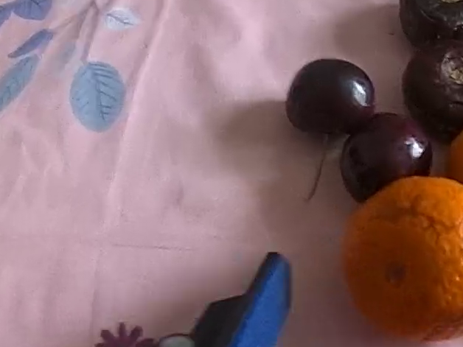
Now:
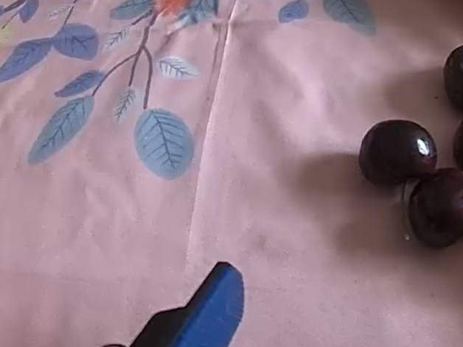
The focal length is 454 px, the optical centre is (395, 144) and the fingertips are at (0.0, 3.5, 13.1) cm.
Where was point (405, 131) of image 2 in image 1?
[338, 71]
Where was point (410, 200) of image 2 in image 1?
[343, 150]
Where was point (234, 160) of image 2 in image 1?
[163, 108]
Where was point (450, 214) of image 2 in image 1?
[388, 166]
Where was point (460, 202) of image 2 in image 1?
[398, 152]
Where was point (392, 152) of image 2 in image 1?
[322, 95]
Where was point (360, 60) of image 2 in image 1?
out of view
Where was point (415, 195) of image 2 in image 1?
[348, 145]
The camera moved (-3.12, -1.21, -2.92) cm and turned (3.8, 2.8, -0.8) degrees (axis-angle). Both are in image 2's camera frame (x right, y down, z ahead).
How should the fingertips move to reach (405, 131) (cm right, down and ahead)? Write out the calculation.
Match in image 1: (338, 71)
Lens distortion: small
Corrected for the turn = (338, 71) rotated by (-3.8, -2.8, 0.8) degrees = (317, 100)
Disparity in x = 317 - 405 = -88 px
Pixels from centre = 317 - 395 = -78 px
Depth = (focal length × move right - pixels from centre × move ahead) / disparity = (454 × (-3.12) - (-78) × (-2.92)) / (-88) = (-1416.48 - 227.76) / (-88) = -1644.24 / (-88) = 18.7 cm
Right of the camera = (x - centre x) × depth / focal length = (405 - 395) × 18.7 / 454 = 0.4 cm
Down from the camera = (y - centre y) × depth / focal length = (131 - 144) × 18.7 / 454 = -0.5 cm
From the fingertips = (right, down, depth) - fingertips = (0.4, -0.5, 18.7) - (0.0, 3.5, 13.1) = (0.4, -4.0, 5.6) cm
If I closed now, would that point be between the fingertips? no
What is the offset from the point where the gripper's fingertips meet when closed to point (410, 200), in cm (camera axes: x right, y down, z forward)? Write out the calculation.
Match in image 1: (343, 150)
Lens distortion: small
Corrected for the turn = (343, 150) rotated by (-3.8, -2.8, 0.8) degrees = (320, 179)
Disparity in x = 320 - 410 = -90 px
Pixels from centre = 320 - 395 = -75 px
Depth = (focal length × move right - pixels from centre × move ahead) / disparity = (454 × (-3.12) - (-75) × (-2.92)) / (-90) = (-1416.48 - 219) / (-90) = -1635.48 / (-90) = 18.2 cm
Right of the camera = (x - centre x) × depth / focal length = (410 - 395) × 18.2 / 454 = 0.6 cm
Down from the camera = (y - centre y) × depth / focal length = (200 - 144) × 18.2 / 454 = 2.2 cm
From the fingertips = (right, down, depth) - fingertips = (0.6, 2.2, 18.2) - (0.0, 3.5, 13.1) = (0.6, -1.3, 5.1) cm
If I closed now, would that point be between the fingertips? no
